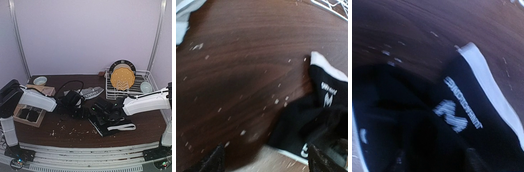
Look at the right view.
Looking at the image, how far left or right of the fingertips is the black cloth at (x=484, y=117)? Use a full sentence.
Taken left-right from the claw, the black cloth at (x=484, y=117) is located 4.7cm right.
what depth is the black cloth at (x=484, y=117) at
Use a full sentence.
The distance from the camera to the black cloth at (x=484, y=117) is 13.3cm.
